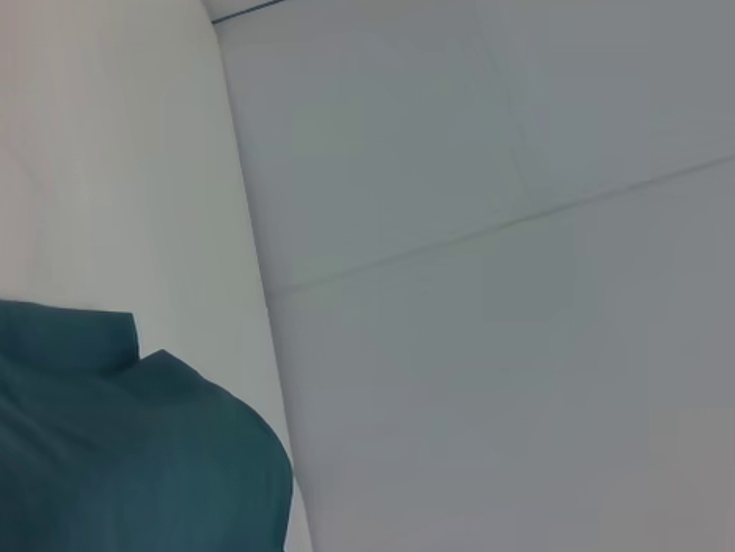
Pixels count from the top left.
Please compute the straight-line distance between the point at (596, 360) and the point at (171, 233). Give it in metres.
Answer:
0.406 metres
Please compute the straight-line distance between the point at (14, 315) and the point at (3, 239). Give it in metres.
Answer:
0.037 metres
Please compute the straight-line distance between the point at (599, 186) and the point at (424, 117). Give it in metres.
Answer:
0.202 metres
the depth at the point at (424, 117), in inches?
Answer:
40.4 inches
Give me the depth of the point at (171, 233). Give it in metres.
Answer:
0.682 metres
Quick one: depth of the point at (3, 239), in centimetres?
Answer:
40.3 centimetres
